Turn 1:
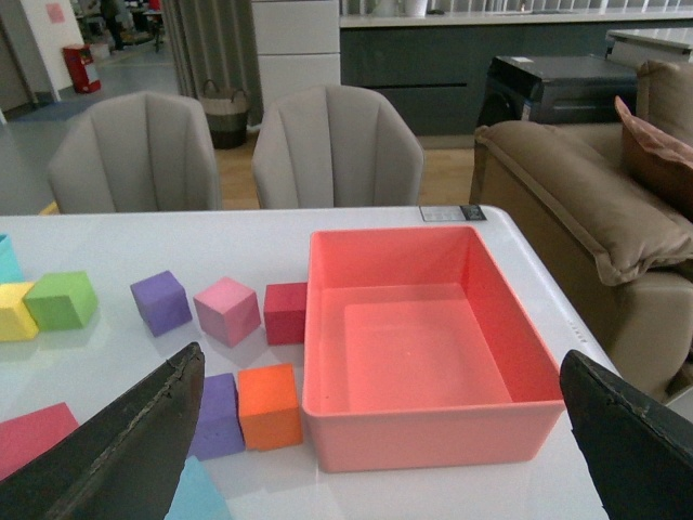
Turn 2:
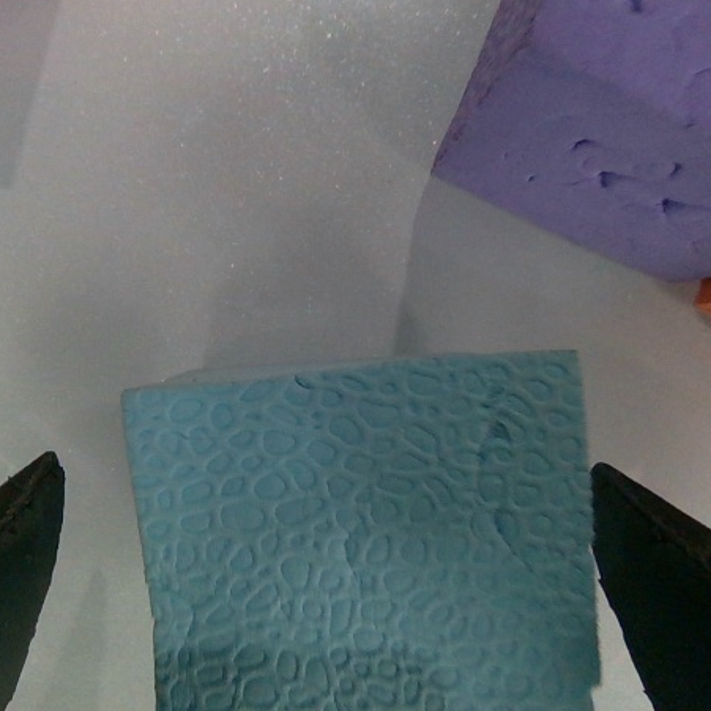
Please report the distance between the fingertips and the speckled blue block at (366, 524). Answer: 2.1 centimeters
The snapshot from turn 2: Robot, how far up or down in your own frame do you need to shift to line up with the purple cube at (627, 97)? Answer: Up: 5.7 centimeters
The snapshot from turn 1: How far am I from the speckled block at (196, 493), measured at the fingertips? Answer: 33.1 centimeters
